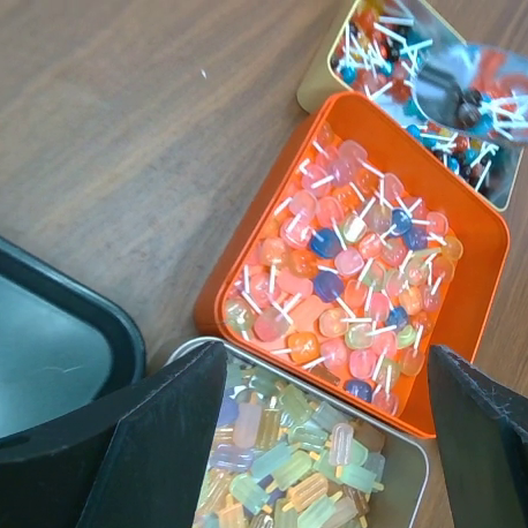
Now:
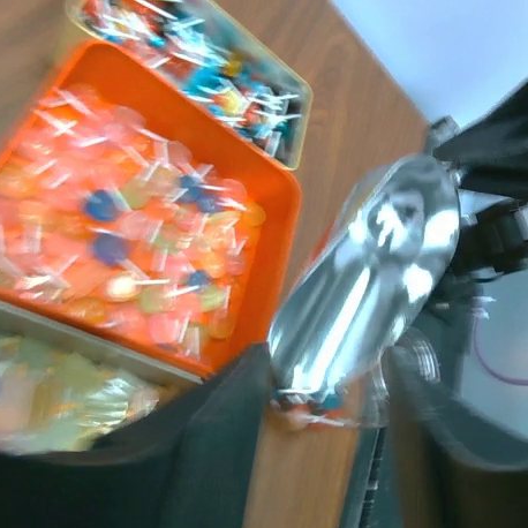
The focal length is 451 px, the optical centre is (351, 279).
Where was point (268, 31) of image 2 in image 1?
[487, 36]
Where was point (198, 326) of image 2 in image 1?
[391, 364]
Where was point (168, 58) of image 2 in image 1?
[392, 83]
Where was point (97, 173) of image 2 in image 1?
[323, 210]
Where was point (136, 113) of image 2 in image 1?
[360, 147]
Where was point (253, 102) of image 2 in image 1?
hidden
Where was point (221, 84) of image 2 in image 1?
hidden
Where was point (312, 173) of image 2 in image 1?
[513, 198]
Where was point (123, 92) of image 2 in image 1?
[354, 130]
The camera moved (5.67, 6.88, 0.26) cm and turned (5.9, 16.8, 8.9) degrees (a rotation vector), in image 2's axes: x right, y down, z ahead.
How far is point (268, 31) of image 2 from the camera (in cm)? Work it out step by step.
Same point in image 1: (487, 36)
Lens distortion: small
Corrected for the turn = (487, 36) rotated by (-5.9, -16.8, -8.9) degrees = (316, 93)
Parallax in y = 93 - 31 = 62 px
Pixels from centre = 93 - 279 = -186 px
Depth = (focal length × move down - pixels from centre × move ahead) / parallax = (451 × 6.88 - (-186) × 0.26) / 62 = (3102.88 - (-48.36)) / 62 = 3151.24 / 62 = 50.8 cm
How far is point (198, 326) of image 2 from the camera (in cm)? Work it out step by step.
Same point in image 1: (391, 364)
Lens distortion: small
Corrected for the turn = (391, 364) rotated by (-5.9, -16.8, -8.9) degrees = (274, 418)
Parallax in y = 418 - 326 = 92 px
Pixels from centre = 418 - 279 = 139 px
Depth = (focal length × move down - pixels from centre × move ahead) / parallax = (451 × 6.88 - 139 × 0.26) / 92 = (3102.88 - 36.14) / 92 = 3066.74 / 92 = 33.3 cm
